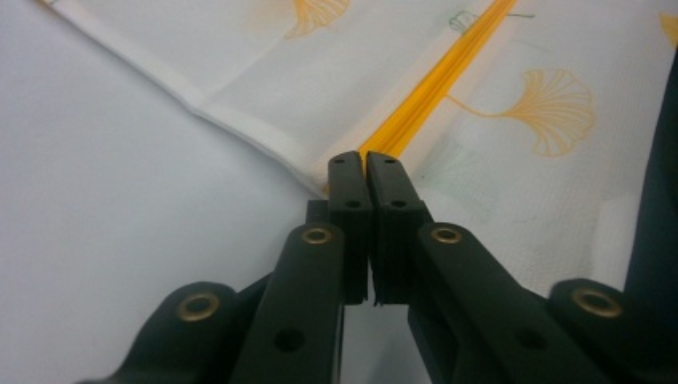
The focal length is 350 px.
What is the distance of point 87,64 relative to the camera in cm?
16.5

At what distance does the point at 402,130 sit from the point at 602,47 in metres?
0.13

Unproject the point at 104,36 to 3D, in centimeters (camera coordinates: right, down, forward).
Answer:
(-11.3, -7.5, 16.5)

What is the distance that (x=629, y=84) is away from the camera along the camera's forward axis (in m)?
0.17

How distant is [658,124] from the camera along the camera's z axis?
156 mm

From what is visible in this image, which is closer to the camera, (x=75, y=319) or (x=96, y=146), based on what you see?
(x=75, y=319)

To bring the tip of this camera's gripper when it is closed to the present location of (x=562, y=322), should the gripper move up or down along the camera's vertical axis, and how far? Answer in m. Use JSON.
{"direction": "down", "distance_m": 0.019}

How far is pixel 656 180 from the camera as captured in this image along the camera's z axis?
0.457 feet

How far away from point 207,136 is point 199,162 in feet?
0.04

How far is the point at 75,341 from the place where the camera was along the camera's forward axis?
0.10 meters

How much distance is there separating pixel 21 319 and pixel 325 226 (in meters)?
0.10

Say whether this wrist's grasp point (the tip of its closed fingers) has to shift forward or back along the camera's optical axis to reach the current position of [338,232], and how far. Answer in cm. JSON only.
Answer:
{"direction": "back", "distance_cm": 3.8}

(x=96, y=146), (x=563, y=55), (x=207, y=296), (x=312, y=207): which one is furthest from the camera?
(x=563, y=55)

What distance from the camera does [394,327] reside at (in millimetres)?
106

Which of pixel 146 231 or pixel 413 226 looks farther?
pixel 146 231

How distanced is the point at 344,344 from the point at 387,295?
0.103 ft

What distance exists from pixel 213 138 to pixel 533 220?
12.9 cm

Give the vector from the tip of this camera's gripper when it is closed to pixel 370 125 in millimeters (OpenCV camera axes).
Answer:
(3, -29, 31)

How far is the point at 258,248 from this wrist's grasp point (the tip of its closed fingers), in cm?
4.2

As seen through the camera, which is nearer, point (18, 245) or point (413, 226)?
point (413, 226)

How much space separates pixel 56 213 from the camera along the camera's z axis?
4.83 inches

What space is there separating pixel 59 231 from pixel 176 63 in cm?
8.5

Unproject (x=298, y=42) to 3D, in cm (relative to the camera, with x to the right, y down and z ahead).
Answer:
(-2.0, -7.2, 16.6)

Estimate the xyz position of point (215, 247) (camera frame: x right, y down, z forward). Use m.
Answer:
(-0.042, 0.019, 0.118)

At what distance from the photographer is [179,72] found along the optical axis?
154 mm

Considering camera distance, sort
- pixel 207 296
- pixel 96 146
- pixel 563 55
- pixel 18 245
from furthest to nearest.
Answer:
1. pixel 563 55
2. pixel 96 146
3. pixel 18 245
4. pixel 207 296

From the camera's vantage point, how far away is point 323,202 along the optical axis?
9.7cm
